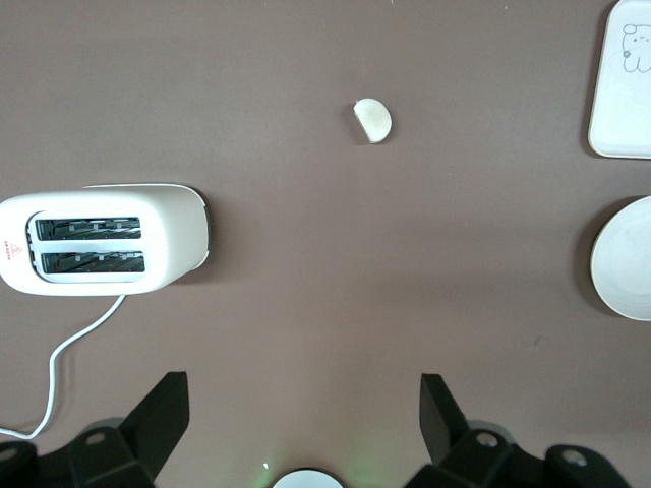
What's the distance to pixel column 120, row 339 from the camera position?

66.0 cm, roughly.

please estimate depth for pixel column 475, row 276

Somewhere near 62.9 cm.

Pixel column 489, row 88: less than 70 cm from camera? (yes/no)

Yes.

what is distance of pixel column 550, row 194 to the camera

60.4 cm or so.

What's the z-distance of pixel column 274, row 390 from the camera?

Pixel column 274, row 390 sits about 67.2 cm away.

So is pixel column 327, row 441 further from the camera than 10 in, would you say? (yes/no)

Yes.

